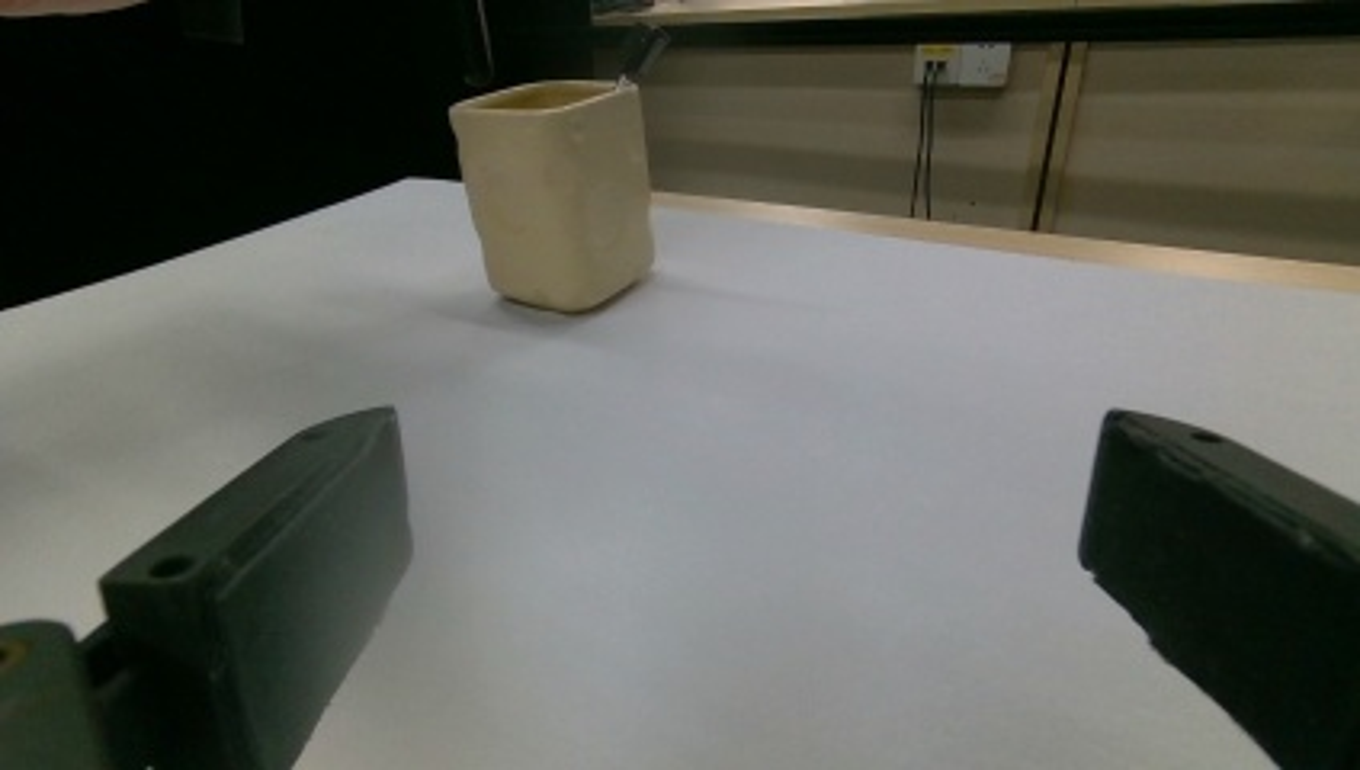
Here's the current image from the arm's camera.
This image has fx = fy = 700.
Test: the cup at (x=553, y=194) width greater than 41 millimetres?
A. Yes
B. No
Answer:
A.
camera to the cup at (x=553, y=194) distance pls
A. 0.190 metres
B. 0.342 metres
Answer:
B.
